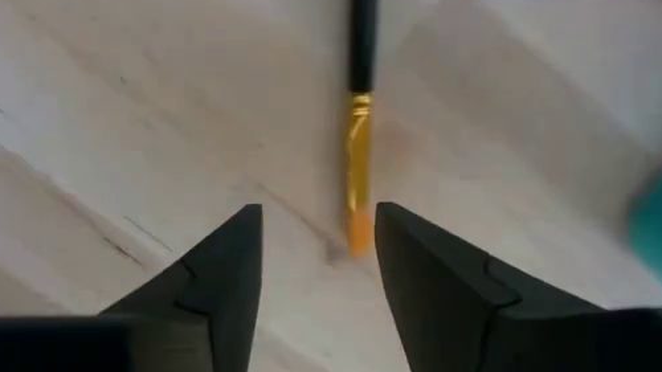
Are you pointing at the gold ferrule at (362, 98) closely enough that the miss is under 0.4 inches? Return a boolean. false
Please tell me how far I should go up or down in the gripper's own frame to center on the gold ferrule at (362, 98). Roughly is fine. up: 1 inch
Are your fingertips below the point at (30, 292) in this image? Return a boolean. false
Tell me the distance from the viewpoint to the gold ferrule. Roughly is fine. 5 inches
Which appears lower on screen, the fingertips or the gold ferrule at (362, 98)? the fingertips
